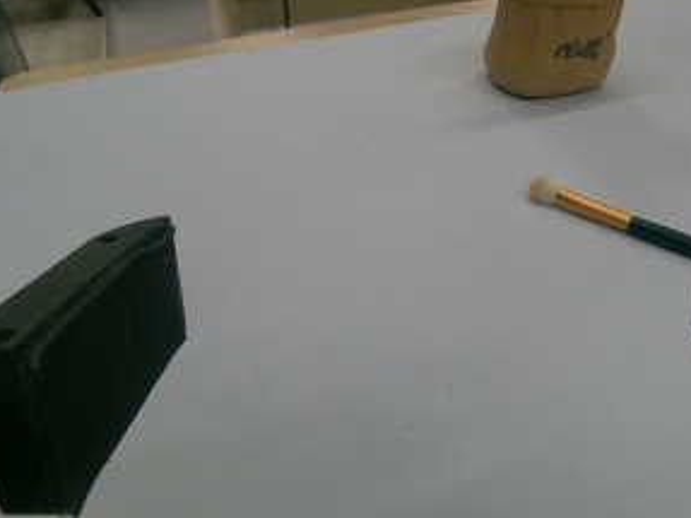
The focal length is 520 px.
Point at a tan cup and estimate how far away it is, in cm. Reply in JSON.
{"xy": [550, 49], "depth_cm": 32.0}
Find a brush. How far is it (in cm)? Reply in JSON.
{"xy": [550, 196], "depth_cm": 24.8}
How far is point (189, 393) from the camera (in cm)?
17.2
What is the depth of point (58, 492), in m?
0.06
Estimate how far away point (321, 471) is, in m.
0.15
